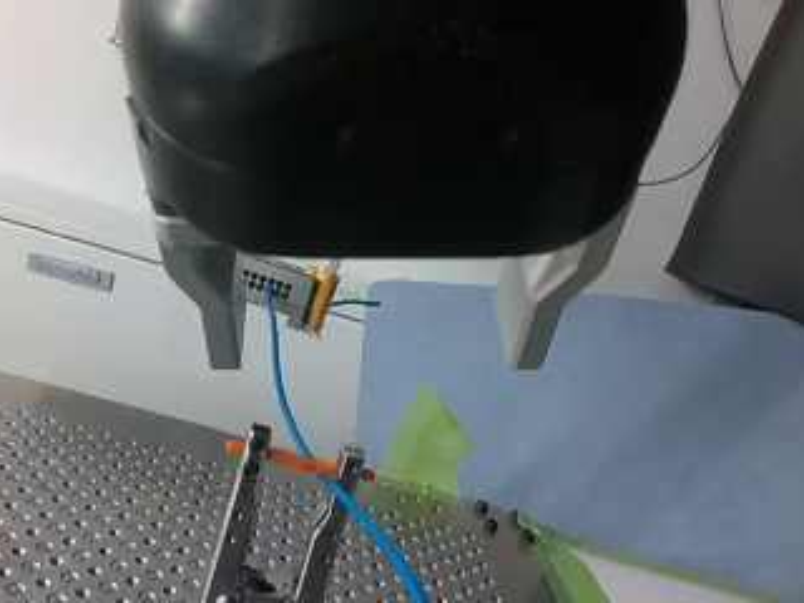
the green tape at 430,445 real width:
6.6 cm
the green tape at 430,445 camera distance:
64.1 cm
